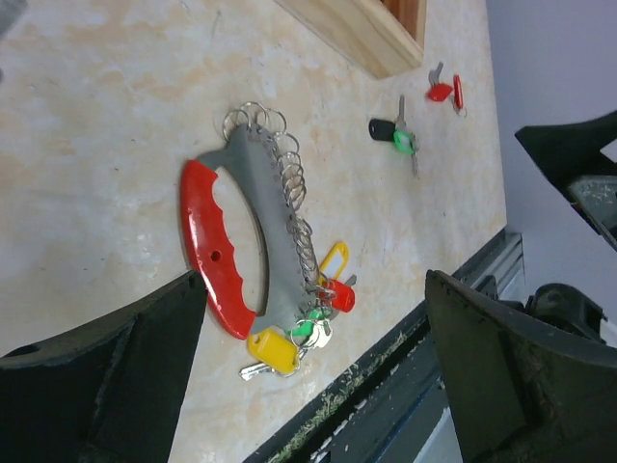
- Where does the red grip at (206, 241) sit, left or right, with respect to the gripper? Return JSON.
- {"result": "left"}
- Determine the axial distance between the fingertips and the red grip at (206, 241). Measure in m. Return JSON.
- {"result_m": 0.059}
